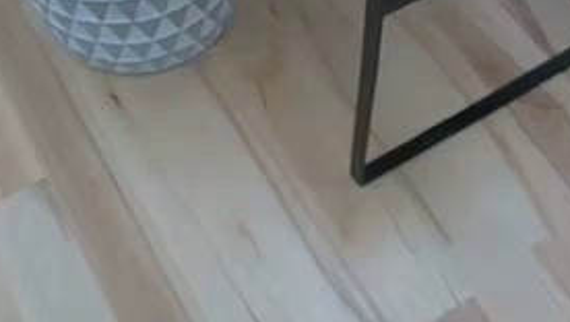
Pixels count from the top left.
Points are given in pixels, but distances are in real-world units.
distance the spot at (19, 234) to the spot at (3, 248) = 0.5 inches
the spot at (542, 60) distance to camera = 17.2 inches
distance from the spot at (401, 149) to the spot at (50, 302) = 8.6 inches
3D distance between the spot at (222, 143) and the spot at (306, 273) = 3.8 inches
distance from camera to the spot at (401, 149) = 15.9 inches
the spot at (306, 273) distance from lens = 14.6 inches
the spot at (3, 248) range from camera = 15.0 inches
